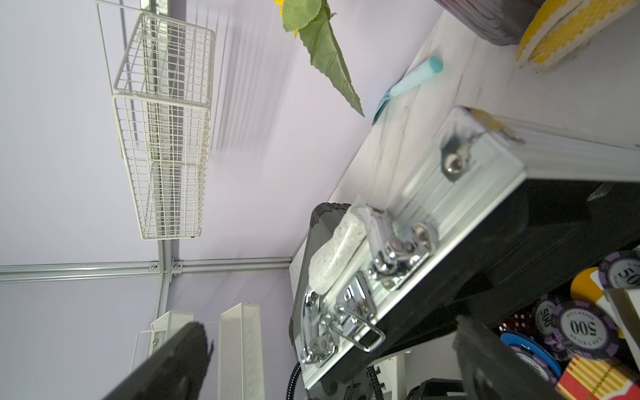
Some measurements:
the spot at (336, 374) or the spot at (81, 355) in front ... the spot at (336, 374)
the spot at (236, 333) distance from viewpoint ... 76 cm
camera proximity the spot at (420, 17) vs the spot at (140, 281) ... the spot at (420, 17)
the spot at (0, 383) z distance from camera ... 67 cm
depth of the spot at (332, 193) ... 77 cm
